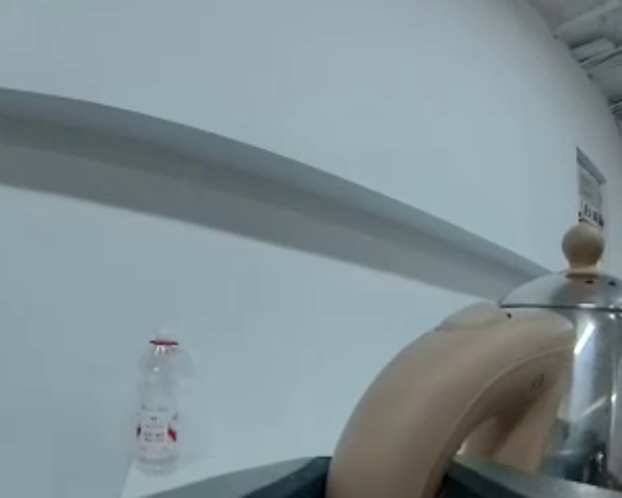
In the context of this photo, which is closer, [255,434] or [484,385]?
[484,385]

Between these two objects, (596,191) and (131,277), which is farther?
(596,191)

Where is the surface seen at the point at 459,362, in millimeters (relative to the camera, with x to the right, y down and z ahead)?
(45, 35, 84)

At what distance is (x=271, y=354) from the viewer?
0.758m

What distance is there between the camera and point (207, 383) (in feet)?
2.286

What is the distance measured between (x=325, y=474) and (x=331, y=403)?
78.3 centimetres

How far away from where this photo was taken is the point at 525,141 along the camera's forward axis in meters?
1.054

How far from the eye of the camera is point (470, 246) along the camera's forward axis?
3.226 ft

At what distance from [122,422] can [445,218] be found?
955mm

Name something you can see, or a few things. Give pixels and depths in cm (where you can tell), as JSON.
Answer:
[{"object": "looped handle", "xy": [395, 492], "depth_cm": 7.1}, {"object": "small wooden knob", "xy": [583, 244]}]

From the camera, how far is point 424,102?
2.815 feet

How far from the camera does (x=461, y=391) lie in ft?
0.261

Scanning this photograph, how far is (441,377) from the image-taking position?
8.3 cm

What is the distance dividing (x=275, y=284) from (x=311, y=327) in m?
0.145

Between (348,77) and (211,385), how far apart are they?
820 millimetres

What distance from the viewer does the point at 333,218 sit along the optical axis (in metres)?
0.872

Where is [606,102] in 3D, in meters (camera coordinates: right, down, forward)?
(2.107, -1.257, 1.666)

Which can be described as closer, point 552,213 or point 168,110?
point 168,110
